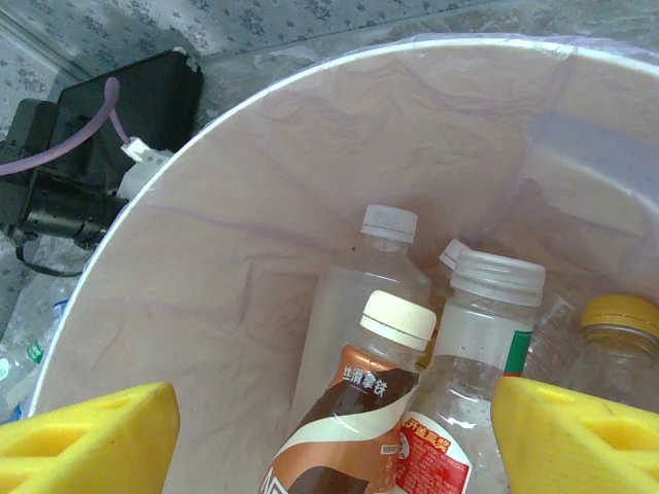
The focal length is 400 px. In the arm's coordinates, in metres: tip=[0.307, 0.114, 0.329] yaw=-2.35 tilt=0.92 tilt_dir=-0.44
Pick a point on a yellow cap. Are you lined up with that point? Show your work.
Yellow cap: at (628, 311)
Where the gripper would land if lowered vertically: (428, 407)
Error right in the picture: about 0.088 m
Error up in the picture: about 0.036 m
Picture right, in the arm's axes = (cos(yaw), sin(yaw)) = (cos(-2.35), sin(-2.35)) = (-0.703, -0.711)
Picture up, in the arm's axes = (-sin(yaw), cos(yaw)) = (0.711, -0.703)
Move = error right * picture right + error up * picture up = 0.088 * (-0.703, -0.711) + 0.036 * (0.711, -0.703) = (-0.036, -0.088) m
Goal = tip + move = (0.307, 0.114) + (-0.036, -0.088) = (0.271, 0.026) m
Length of the move = sqrt((-0.036)^2 + (-0.088)^2) = 0.095 m
Lined up (within 0.02 m)? 0.095 >= 0.02, so no
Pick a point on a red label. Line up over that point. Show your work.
Red label: at (428, 470)
Where the gripper would land if lowered vertically: (428, 407)
Error right in the picture: about -0.003 m
Error up in the picture: about -0.025 m
Picture right, in the arm's axes = (cos(yaw), sin(yaw)) = (cos(-2.35), sin(-2.35)) = (-0.703, -0.711)
Picture up, in the arm's axes = (-sin(yaw), cos(yaw)) = (0.711, -0.703)
Move = error right * picture right + error up * picture up = -0.003 * (-0.703, -0.711) + (-0.025) * (0.711, -0.703) = (-0.016, 0.020) m
Goal = tip + move = (0.307, 0.114) + (-0.016, 0.020) = (0.291, 0.134) m
Length of the move = sqrt((-0.016)^2 + 0.020^2) = 0.026 m
Already lined up (within 0.02 m)? 0.026 >= 0.02, so no
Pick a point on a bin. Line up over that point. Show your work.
Bin: at (518, 141)
Where the gripper would land if lowered vertically: (428, 407)
Error right in the picture: about 0.056 m
Error up in the picture: about 0.094 m
Picture right, in the arm's axes = (cos(yaw), sin(yaw)) = (cos(-2.35), sin(-2.35)) = (-0.703, -0.711)
Picture up, in the arm's axes = (-sin(yaw), cos(yaw)) = (0.711, -0.703)
Move = error right * picture right + error up * picture up = 0.056 * (-0.703, -0.711) + 0.094 * (0.711, -0.703) = (0.027, -0.106) m
Goal = tip + move = (0.307, 0.114) + (0.027, -0.106) = (0.334, 0.008) m
Length of the move = sqrt(0.027^2 + (-0.106)^2) = 0.109 m
Already lined up (within 0.02 m)? 0.109 >= 0.02, so no
